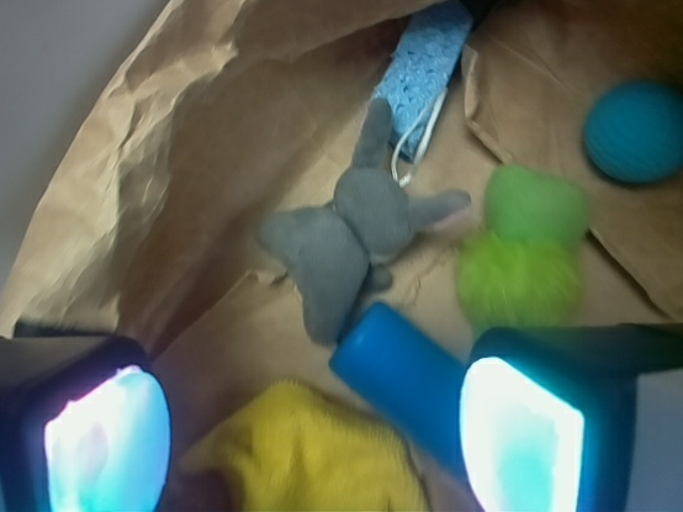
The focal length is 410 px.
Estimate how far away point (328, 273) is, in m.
0.152
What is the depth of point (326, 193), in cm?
19.0
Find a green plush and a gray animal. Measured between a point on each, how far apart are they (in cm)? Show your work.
Green plush: at (530, 206), depth: about 14.5 cm
Gray animal: at (335, 247), depth: about 15.2 cm
Offset in the image plane: about 7.2 cm
Depth offset = 15.2 - 14.5 = 0.7 cm
Distance = sqrt(offset in the image plane^2 + depth offset^2) = sqrt(7.2^2 + 0.7^2) = 7.2 cm
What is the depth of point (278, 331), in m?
0.179
